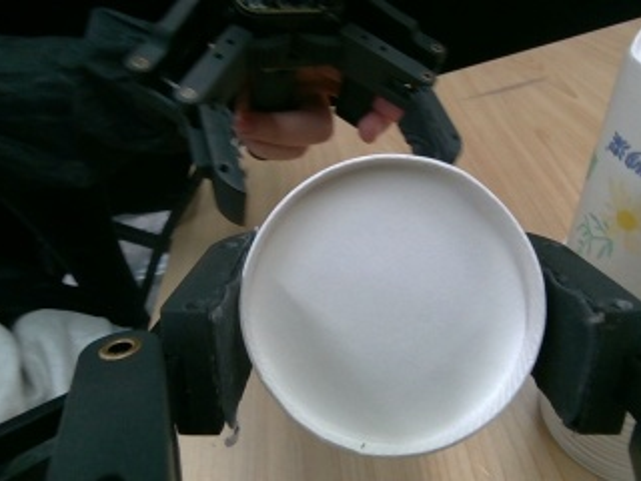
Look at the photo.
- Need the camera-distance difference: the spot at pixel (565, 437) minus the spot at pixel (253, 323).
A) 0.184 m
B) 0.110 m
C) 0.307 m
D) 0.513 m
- B)
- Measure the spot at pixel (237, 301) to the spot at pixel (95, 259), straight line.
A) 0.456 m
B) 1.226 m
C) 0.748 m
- A)
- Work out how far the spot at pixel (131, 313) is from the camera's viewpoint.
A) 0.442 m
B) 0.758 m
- A)
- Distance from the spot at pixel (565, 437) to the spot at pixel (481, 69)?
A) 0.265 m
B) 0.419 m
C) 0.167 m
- B)
